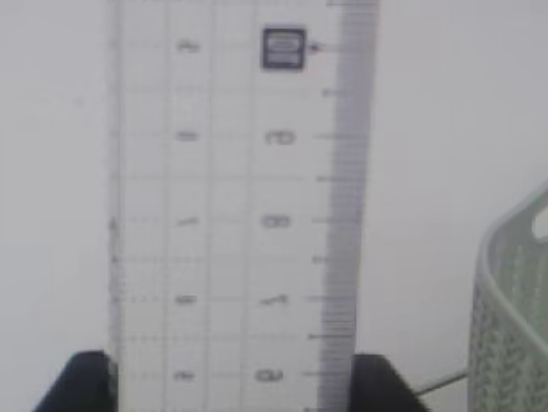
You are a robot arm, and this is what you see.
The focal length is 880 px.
(1) What depth would a depth sensor at the camera report for the ruler at column 240, row 235, in cm? Return JSON.
Solution: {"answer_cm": 10.4}
(2) If I'm looking through this camera, how far away is the surface at column 158, row 285, in cm? Return JSON.
Solution: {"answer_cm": 10.5}
(3) Given 5 centimetres, is the surface at column 316, row 104 nearer the camera than that? Return JSON.
Solution: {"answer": false}
